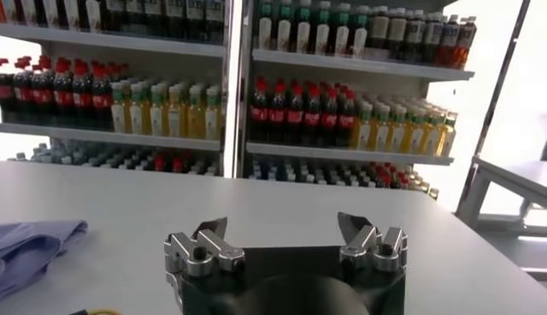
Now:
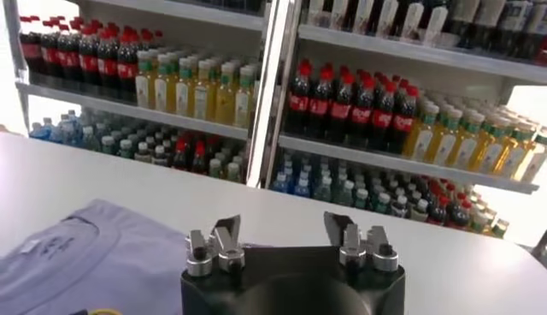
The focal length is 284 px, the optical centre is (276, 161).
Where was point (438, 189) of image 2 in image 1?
[384, 172]
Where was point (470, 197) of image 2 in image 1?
[409, 175]
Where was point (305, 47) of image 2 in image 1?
[259, 67]
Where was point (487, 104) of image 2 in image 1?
[411, 99]
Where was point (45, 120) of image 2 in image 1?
[19, 155]
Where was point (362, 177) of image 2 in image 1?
[321, 170]
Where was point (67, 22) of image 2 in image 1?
[37, 62]
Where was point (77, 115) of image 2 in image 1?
[49, 147]
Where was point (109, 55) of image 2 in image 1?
[84, 88]
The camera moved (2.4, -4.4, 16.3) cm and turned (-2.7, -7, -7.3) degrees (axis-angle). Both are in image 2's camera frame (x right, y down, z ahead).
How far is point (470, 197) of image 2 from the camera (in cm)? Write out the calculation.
In image 1: (409, 175)
Lens distortion: small
Without the rotation = (409, 175) rotated by (2.7, 7, 7.3) degrees = (451, 182)
Shift in x = 451 - 470 = -19 px
Pixels from centre = 451 - 276 = 175 px
Depth = (focal length * move right - pixels from centre * move ahead) / shift = (284 * 2.4 - 175 * 16.3) / (-19) = (681.6 - 2852.5) / (-19) = -2170.9 / (-19) = 114.3 cm
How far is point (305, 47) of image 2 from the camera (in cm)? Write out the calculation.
In image 1: (259, 67)
Lens distortion: small
Without the rotation = (259, 67) rotated by (2.7, 7, 7.3) degrees = (307, 52)
Shift in y = 52 - 47 = 5 px, too small to triangulate
Depth by eye ≈ 118.6 cm
